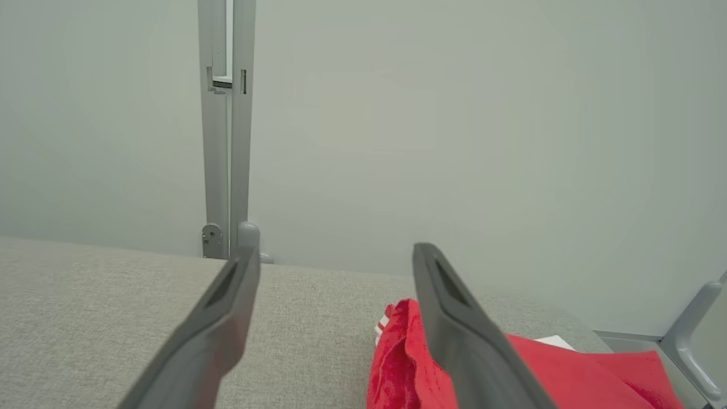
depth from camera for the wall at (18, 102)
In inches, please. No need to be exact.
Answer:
About 21 in from the camera.
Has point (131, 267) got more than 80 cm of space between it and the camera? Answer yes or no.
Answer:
no
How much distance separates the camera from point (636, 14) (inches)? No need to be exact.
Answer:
That's 24 in.
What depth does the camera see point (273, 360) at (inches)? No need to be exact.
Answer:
The camera is 11 in from point (273, 360).
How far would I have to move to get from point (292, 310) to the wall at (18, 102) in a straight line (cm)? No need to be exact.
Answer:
Approximately 57 cm.
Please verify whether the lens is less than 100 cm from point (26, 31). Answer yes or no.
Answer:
yes
